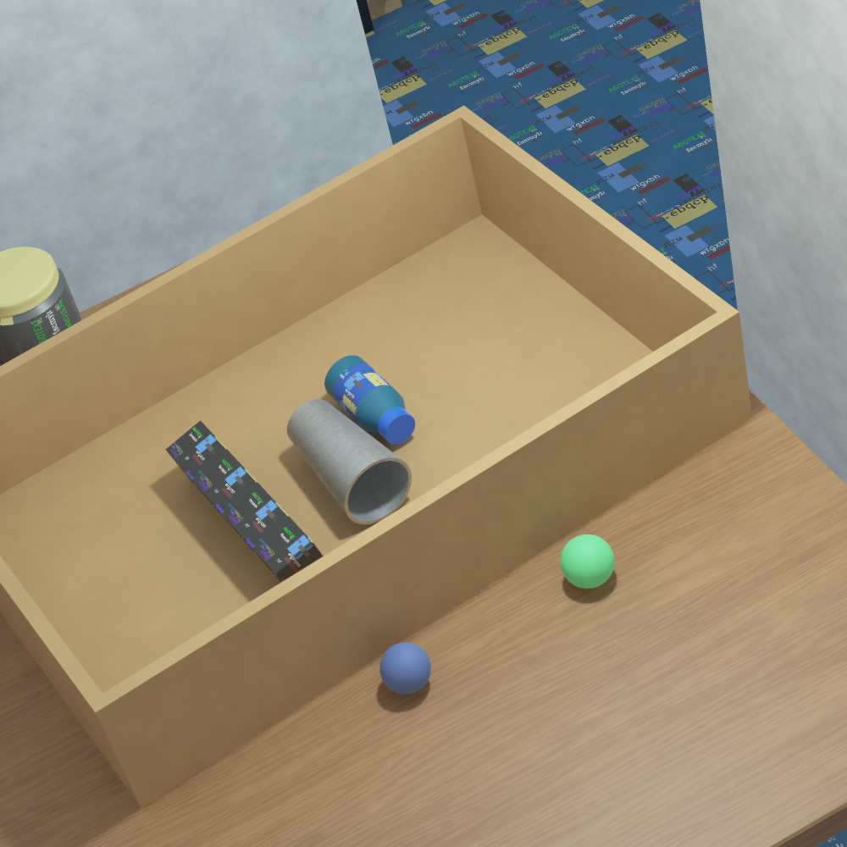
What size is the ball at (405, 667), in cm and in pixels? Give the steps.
Real size ≈ 3.9 cm
Edge pixels: (405, 643), (405, 694)
Size in pixels = 694 - 643 = 51 px
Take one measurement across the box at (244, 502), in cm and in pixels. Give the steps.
Real size ≈ 4.0 cm
Edge pixels: (225, 519), (261, 487)
Size in pixels = sqrt((261 - 225)^2 + (519 - 487)^2) = 48 px
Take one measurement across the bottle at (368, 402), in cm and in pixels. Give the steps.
Real size ≈ 4.3 cm
Edge pixels: (353, 418), (388, 383)
Size in pixels = sqrt((388 - 353)^2 + (418 - 383)^2) = 49 px
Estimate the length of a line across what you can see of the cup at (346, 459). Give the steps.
Real size ≈ 5.6 cm
Edge pixels: (323, 483), (370, 435)
Size in pixels = sqrt((370 - 323)^2 + (483 - 435)^2) = 67 px
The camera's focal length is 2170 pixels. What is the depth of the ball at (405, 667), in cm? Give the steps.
Distance from the camera = focal length * real size / size in pixels = 2170 * 3.9 / 51 = 165.9 cm
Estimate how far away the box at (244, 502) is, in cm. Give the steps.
Distance from the camera = focal length * real size / size in pixels = 2170 * 4.0 / 48 = 180.8 cm
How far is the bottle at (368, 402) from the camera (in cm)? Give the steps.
Distance from the camera = focal length * real size / size in pixels = 2170 * 4.3 / 49 = 190.4 cm
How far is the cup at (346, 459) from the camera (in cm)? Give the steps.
Distance from the camera = focal length * real size / size in pixels = 2170 * 5.6 / 67 = 181.4 cm
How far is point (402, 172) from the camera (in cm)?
199.6
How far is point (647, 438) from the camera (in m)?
1.764
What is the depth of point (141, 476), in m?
1.913
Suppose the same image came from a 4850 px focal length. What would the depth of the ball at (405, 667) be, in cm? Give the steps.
Distance from the camera = focal length * real size / size in pixels = 4850 * 3.9 / 51 = 370.9 cm
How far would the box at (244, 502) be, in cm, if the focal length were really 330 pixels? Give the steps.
Distance from the camera = focal length * real size / size in pixels = 330 * 4.0 / 48 = 27.5 cm
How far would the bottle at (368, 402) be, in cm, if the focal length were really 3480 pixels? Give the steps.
Distance from the camera = focal length * real size / size in pixels = 3480 * 4.3 / 49 = 305.4 cm
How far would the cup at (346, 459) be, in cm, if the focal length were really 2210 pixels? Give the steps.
Distance from the camera = focal length * real size / size in pixels = 2210 * 5.6 / 67 = 184.7 cm
